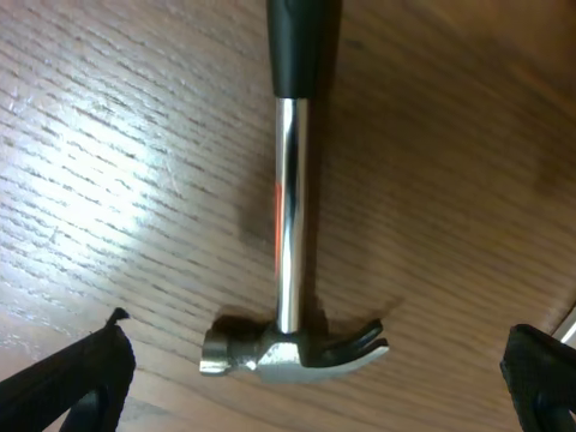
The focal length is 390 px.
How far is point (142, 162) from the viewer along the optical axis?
12.6 cm

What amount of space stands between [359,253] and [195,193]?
0.195 feet

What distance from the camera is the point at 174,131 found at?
0.122 metres

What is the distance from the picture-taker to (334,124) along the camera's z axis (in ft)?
0.387

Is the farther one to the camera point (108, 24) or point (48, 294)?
point (48, 294)

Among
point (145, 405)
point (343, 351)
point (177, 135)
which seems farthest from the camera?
point (145, 405)

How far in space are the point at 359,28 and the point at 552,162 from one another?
7.5 cm

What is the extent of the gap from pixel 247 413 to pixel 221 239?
0.279ft

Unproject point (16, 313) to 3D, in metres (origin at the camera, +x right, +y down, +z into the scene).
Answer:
(-0.102, 0.037, 0.153)

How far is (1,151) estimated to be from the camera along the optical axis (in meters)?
0.127

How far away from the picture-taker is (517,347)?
84 mm

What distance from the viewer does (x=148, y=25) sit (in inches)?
4.32

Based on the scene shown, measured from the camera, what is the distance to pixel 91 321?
0.502 feet

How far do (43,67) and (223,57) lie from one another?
5.2 cm

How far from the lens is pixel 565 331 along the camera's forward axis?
0.142 metres

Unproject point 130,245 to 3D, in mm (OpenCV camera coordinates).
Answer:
(-54, 10, 139)

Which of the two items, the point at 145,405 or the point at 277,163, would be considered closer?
the point at 277,163

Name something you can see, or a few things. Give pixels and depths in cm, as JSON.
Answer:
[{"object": "steel hammer", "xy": [292, 216], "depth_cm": 12.0}]
